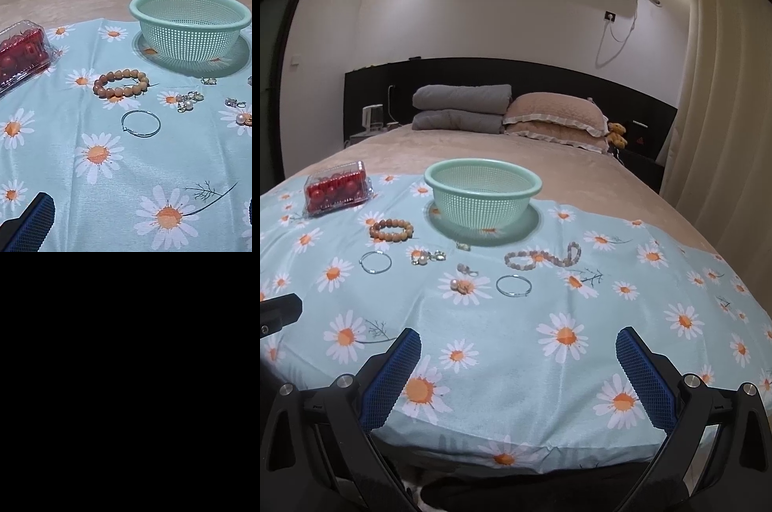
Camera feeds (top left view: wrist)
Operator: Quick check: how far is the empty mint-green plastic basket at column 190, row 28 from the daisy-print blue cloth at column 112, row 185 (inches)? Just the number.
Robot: 8.8
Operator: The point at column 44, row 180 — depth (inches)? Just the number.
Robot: 9.9
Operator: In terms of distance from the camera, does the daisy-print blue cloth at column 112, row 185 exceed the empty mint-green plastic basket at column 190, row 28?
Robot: No
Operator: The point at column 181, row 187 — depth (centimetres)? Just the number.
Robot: 22.9
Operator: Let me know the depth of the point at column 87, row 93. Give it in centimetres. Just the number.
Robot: 33.7
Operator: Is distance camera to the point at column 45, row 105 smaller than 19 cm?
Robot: No
